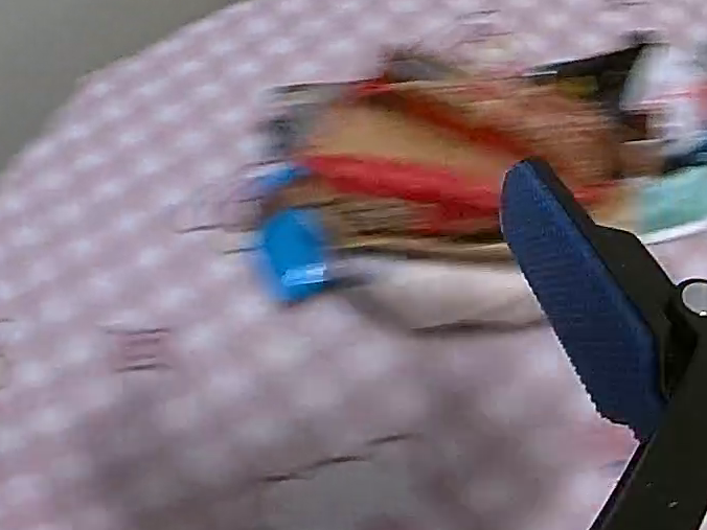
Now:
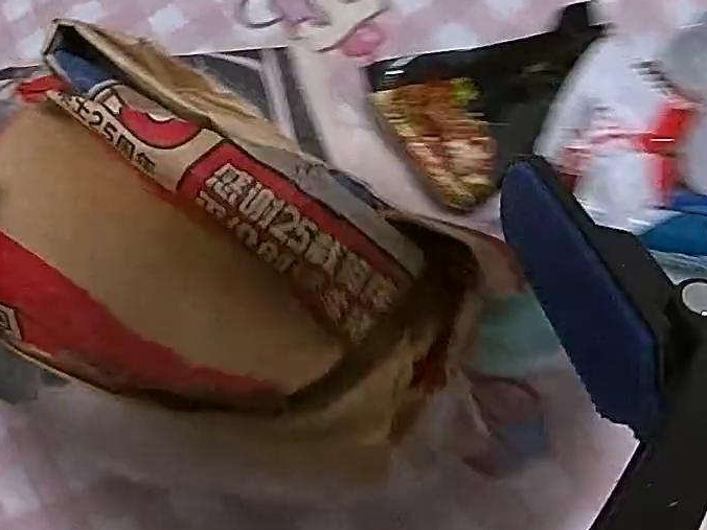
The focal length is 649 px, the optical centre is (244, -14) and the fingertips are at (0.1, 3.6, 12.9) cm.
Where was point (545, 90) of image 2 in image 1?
[620, 79]
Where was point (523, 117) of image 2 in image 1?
[614, 96]
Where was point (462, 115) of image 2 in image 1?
[578, 98]
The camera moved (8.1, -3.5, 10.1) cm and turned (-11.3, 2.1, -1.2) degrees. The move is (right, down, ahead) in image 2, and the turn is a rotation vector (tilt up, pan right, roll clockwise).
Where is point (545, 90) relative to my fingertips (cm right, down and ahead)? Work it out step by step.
In image 1: (620, 79)
Lens distortion: too large to triangulate
Depth ≈ 16.8 cm
Right of the camera ≈ 8.5 cm
Down from the camera ≈ 3.0 cm
Offset = (right, down, depth) - fingertips = (8.5, 3.0, 16.8) - (0.1, 3.6, 12.9) = (8.4, -0.6, 3.9) cm
Between the fingers? no
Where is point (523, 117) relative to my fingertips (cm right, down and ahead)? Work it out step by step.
In image 1: (614, 96)
Lens distortion: too large to triangulate
Depth ≈ 16.5 cm
Right of the camera ≈ 7.7 cm
Down from the camera ≈ 3.6 cm
Offset = (right, down, depth) - fingertips = (7.7, 3.6, 16.5) - (0.1, 3.6, 12.9) = (7.6, 0.0, 3.6) cm
Between the fingers? no
